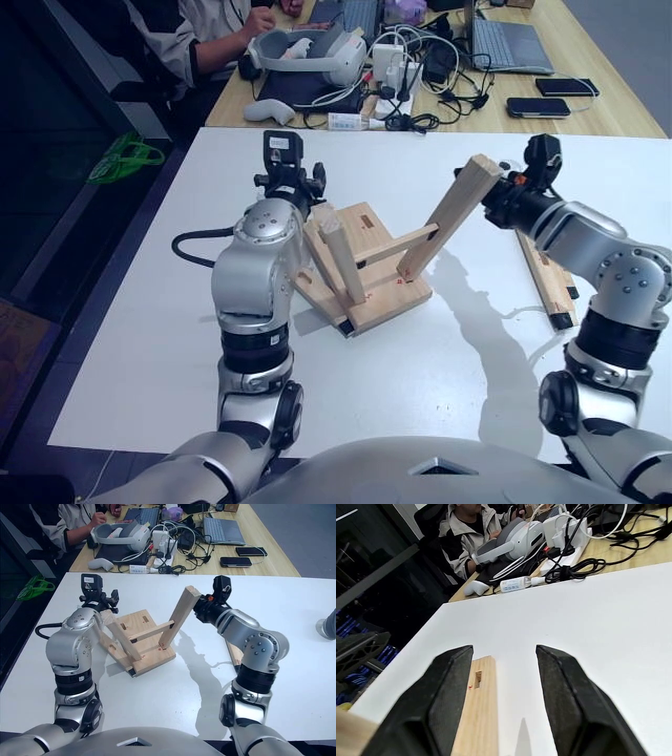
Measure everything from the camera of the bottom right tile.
Q: What's the depth to pixel <491, 612>? I need it in millimeters. Leave out the unit.
A: 472
Q: Which object lies further away from the lens, pixel <453, 563> or the leaning leg at <480, 709>?
A: pixel <453, 563>
Q: Measure pixel <541, 585> to the leaning leg at <480, 709>, straight line. I need it in millimeters. Leave out the unit.
A: 375
Q: Distance between pixel <581, 588> and pixel <616, 520> please
I need it in millimeters. Leave out the unit.
A: 320
